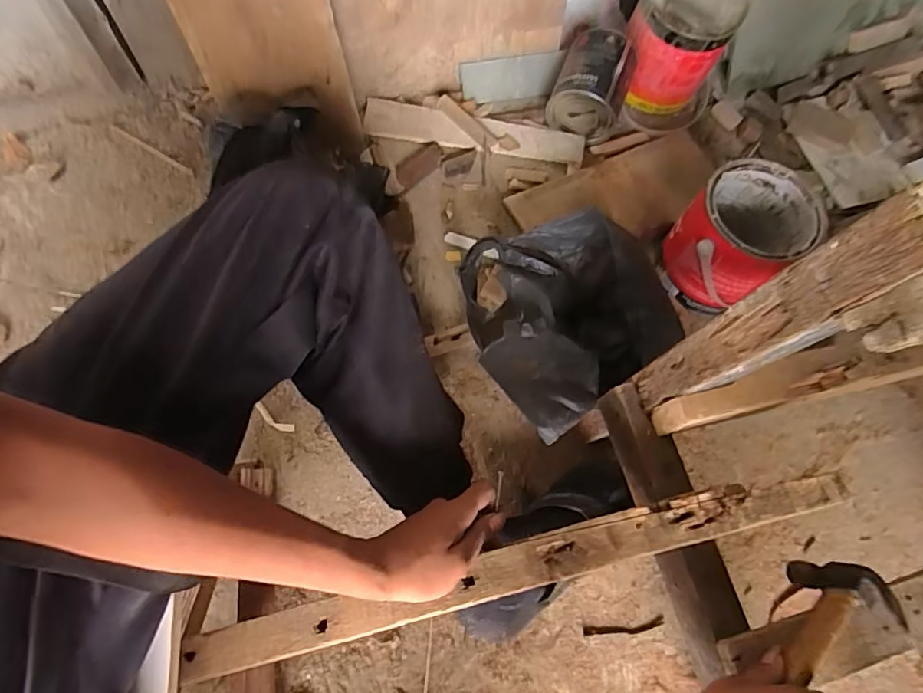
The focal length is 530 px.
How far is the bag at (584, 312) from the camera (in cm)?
68.8
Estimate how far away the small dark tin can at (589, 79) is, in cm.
83.2
